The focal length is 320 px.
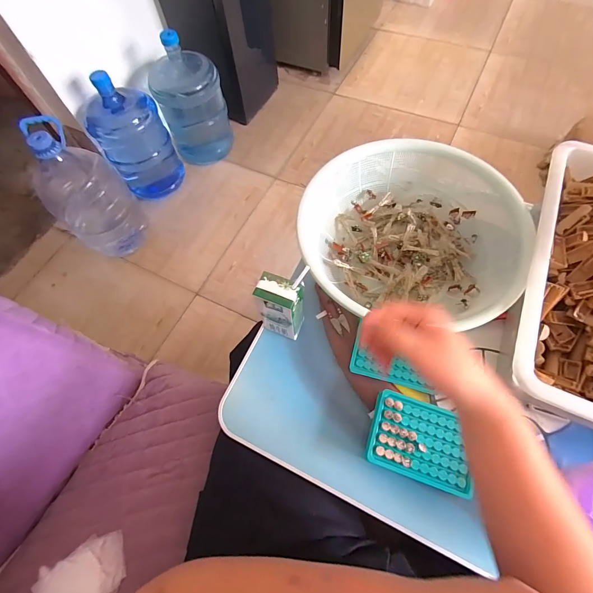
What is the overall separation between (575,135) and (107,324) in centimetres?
176.7

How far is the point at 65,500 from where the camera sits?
514 mm

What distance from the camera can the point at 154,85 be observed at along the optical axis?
3.922ft

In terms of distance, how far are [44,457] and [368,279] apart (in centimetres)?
55.8

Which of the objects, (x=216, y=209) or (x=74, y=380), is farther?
(x=216, y=209)

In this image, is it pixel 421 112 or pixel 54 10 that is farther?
pixel 421 112

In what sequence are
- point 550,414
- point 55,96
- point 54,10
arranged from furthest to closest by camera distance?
point 55,96 → point 54,10 → point 550,414

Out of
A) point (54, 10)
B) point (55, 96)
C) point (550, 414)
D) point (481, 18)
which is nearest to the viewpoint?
point (550, 414)

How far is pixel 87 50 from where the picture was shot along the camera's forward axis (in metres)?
1.079

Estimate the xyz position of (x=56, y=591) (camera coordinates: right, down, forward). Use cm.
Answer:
(-32.3, 39.7, 43.5)

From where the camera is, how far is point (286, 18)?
1383 mm

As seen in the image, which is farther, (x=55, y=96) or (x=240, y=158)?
(x=240, y=158)

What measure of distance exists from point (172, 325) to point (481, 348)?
91.6 centimetres

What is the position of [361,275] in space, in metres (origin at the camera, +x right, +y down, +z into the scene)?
(0.111, -0.036, 0.551)

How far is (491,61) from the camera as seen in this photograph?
1.597 metres

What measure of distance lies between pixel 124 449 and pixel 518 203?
717 mm

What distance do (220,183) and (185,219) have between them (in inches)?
8.49

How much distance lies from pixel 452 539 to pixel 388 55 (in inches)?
78.06

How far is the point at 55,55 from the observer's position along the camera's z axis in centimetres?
100.5

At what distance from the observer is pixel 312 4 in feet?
4.482

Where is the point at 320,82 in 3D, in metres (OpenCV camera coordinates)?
(0.120, -1.054, 1.587)

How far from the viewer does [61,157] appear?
35.88 inches

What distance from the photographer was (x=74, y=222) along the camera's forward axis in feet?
3.569
